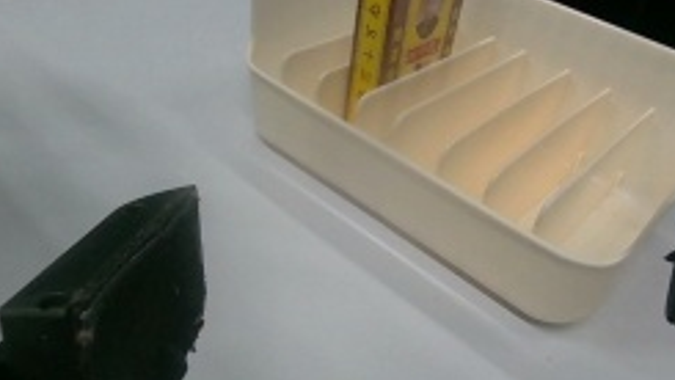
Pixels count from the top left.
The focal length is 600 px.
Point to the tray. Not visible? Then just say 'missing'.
x=483, y=238
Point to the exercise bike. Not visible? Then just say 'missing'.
missing
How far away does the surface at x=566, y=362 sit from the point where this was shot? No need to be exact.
Around 25 cm.
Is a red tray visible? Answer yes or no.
No.
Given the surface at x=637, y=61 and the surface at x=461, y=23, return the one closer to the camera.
The surface at x=637, y=61.
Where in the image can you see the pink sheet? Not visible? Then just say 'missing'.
missing
